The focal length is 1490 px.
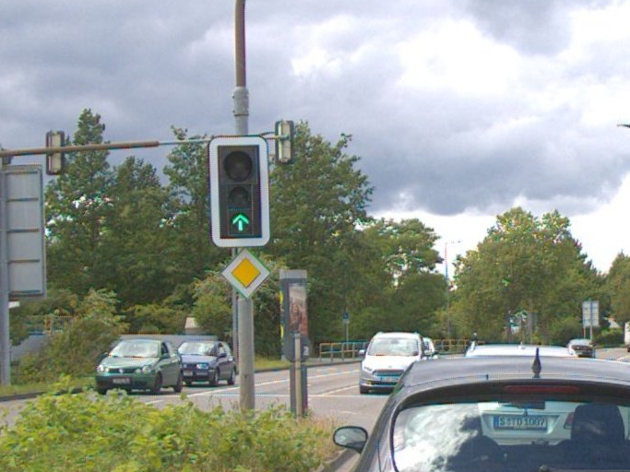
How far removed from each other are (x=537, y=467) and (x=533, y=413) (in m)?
0.42

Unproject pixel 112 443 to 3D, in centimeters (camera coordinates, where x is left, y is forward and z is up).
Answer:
(172, 1292, -170)

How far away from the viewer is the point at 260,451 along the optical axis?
14.3 metres

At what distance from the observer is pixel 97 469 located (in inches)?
470

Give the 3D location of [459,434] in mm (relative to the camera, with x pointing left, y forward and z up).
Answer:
(-566, 5787, -739)

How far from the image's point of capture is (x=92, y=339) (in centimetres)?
6535

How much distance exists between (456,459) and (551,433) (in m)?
0.83

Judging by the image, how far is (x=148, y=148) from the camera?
34948 mm

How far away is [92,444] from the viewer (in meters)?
13.3

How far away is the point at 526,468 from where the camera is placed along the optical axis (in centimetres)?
576

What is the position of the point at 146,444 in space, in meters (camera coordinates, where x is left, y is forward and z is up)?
(1.32, 11.95, -1.58)

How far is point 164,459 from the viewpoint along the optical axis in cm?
1249

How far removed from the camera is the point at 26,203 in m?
41.4

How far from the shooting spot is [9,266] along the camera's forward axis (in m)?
41.2
